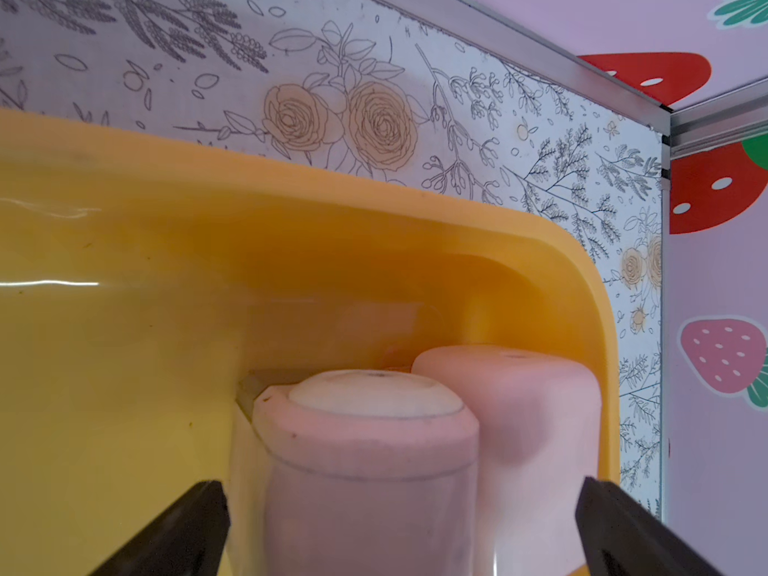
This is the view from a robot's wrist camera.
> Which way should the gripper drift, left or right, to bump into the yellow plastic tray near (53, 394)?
left
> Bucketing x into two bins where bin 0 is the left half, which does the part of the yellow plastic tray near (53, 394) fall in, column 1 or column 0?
column 0
